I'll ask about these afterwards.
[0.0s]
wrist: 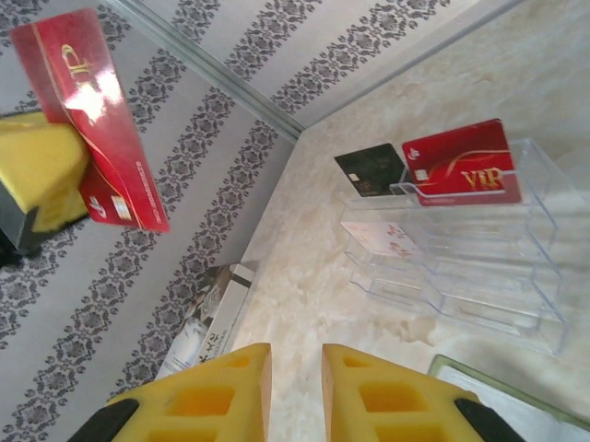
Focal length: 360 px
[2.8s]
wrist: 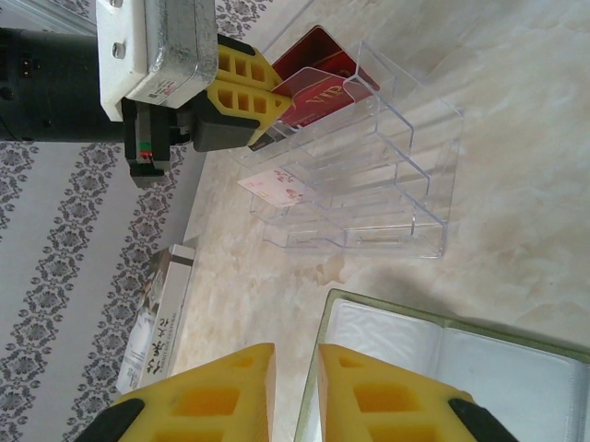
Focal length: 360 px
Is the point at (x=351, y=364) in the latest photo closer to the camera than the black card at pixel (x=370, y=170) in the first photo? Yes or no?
Yes.
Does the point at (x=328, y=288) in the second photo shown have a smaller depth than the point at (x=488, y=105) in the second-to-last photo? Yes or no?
Yes.
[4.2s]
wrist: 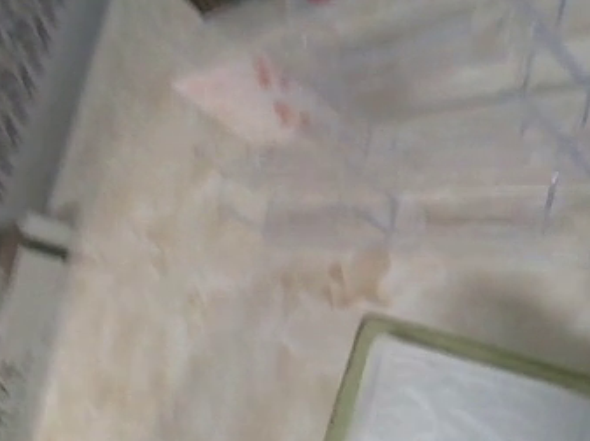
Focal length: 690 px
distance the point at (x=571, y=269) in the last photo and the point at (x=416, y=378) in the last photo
6.2 centimeters.
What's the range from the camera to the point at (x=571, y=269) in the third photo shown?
21.6 centimeters.
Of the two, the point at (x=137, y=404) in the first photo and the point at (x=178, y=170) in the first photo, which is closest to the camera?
The point at (x=137, y=404) in the first photo.
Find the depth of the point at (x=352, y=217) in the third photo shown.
31.5 centimeters.
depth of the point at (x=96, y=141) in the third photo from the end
14.7 centimeters.
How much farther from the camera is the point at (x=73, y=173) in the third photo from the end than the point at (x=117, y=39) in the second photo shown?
2.1 centimeters.
